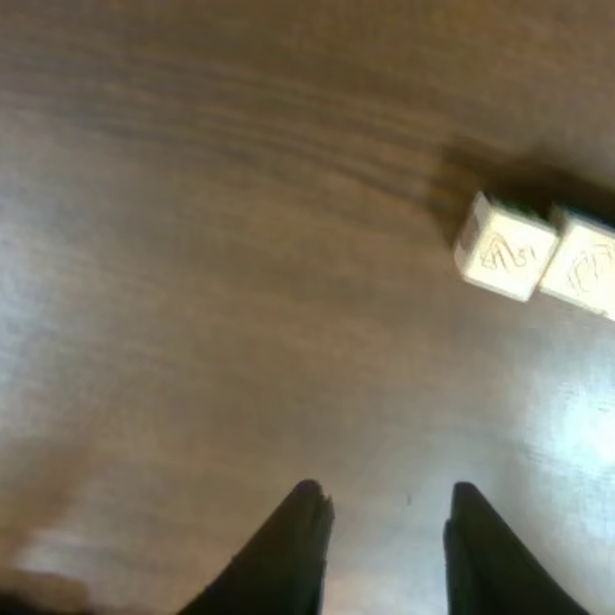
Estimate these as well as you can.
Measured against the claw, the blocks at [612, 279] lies right.
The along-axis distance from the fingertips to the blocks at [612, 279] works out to 13 cm.
